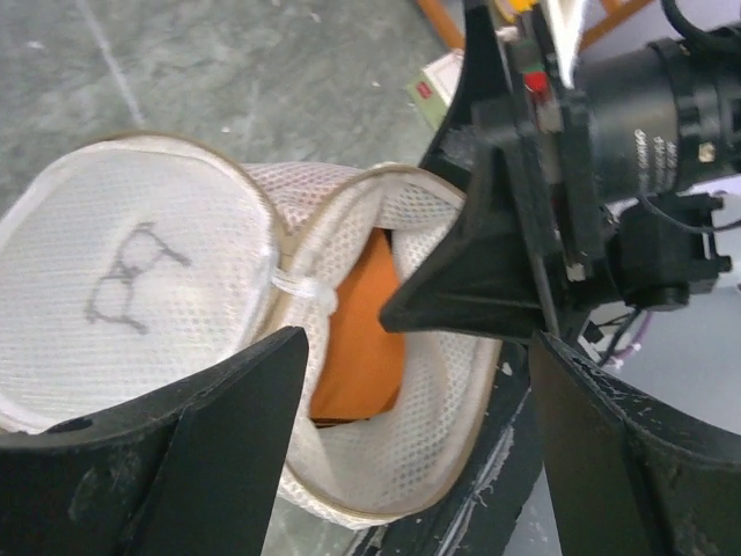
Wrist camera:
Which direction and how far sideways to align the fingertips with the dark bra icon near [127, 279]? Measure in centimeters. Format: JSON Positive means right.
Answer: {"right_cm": -13.9}
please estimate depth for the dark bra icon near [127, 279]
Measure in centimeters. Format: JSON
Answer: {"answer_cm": 23.1}
